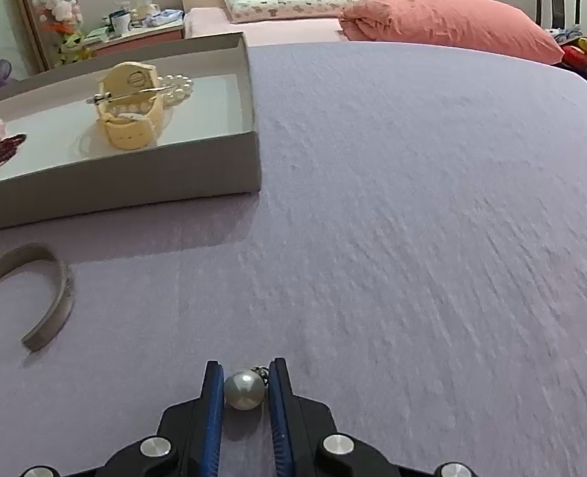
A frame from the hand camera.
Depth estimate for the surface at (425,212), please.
19.0 centimetres.
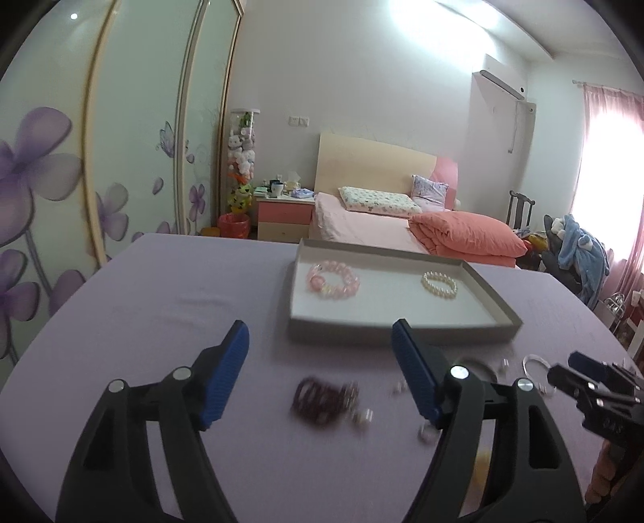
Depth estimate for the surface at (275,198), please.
194.5 centimetres.
